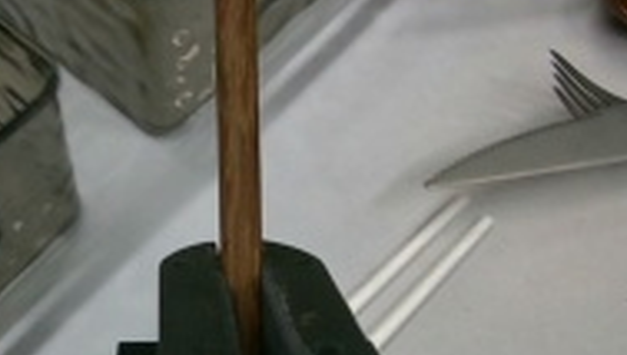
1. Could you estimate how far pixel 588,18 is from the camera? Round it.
32 cm
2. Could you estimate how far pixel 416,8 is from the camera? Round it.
31 cm
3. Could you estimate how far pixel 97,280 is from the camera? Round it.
23 cm
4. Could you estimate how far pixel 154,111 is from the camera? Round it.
24 cm
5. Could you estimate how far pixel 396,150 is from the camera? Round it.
27 cm
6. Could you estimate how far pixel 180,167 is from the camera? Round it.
26 cm
